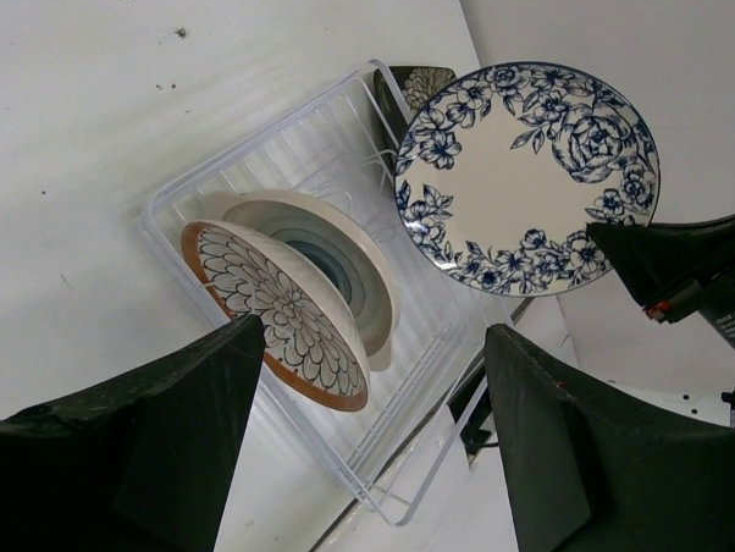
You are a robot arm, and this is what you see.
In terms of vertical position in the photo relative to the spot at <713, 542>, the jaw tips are further up.
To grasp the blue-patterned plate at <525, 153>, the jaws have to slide right.
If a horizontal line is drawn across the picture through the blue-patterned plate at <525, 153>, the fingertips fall below it.
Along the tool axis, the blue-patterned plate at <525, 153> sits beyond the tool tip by 25.3 centimetres.
